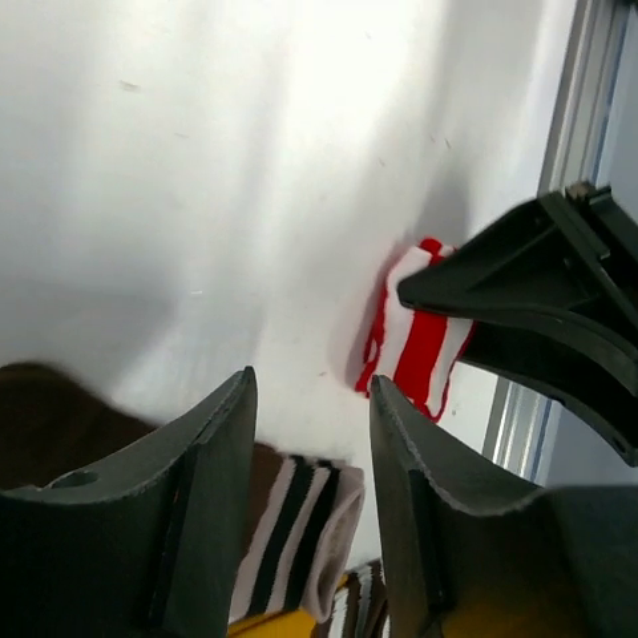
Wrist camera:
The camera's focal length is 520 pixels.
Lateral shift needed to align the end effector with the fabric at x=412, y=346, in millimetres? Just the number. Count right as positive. 43
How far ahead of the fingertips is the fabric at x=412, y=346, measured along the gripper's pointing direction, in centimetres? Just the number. 6.8
